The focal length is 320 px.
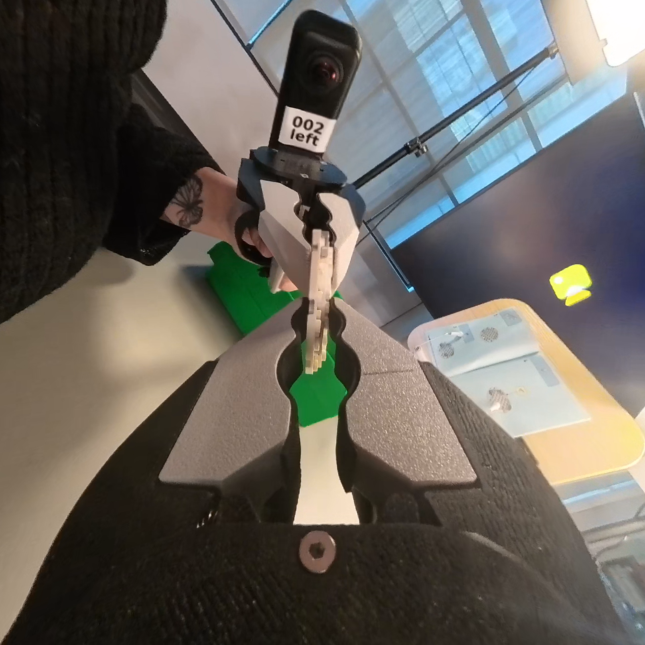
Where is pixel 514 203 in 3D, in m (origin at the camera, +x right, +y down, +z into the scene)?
(0.778, -0.477, 1.316)

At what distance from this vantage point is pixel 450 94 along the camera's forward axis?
239.1cm

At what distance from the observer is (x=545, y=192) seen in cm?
128.4

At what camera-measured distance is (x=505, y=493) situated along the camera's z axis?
61mm

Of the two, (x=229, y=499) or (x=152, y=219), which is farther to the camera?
(x=152, y=219)

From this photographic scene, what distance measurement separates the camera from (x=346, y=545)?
50mm

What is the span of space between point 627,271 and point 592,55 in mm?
1073

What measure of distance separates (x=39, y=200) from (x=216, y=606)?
0.693 feet

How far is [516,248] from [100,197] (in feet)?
5.076

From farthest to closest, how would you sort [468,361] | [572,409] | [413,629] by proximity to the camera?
1. [468,361]
2. [572,409]
3. [413,629]

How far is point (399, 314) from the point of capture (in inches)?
123.13

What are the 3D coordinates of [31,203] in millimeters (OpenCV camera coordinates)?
(-150, -61, 166)

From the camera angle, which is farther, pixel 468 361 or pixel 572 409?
pixel 468 361

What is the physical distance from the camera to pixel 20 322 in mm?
240

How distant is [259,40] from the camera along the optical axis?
235.4 cm

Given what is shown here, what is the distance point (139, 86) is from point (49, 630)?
123.79 inches

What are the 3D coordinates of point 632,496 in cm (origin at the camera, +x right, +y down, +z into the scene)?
(365.0, 205.7, 376.0)

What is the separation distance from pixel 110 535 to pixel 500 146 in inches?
123.96

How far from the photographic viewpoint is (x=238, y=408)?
0.080 metres

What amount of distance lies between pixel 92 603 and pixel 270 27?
311.9cm

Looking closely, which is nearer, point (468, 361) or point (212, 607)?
point (212, 607)

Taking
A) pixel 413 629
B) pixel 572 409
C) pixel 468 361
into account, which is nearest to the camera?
pixel 413 629

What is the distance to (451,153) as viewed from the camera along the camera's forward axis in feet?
8.334
